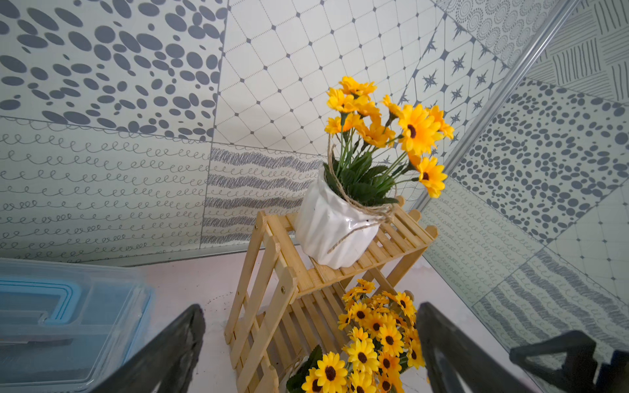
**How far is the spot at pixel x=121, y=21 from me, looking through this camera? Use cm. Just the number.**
27

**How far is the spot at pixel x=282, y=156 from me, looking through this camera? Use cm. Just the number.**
49

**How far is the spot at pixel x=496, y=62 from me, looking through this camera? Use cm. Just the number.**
61

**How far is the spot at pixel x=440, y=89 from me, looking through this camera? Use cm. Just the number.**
58

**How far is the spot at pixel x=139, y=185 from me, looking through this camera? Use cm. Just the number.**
40

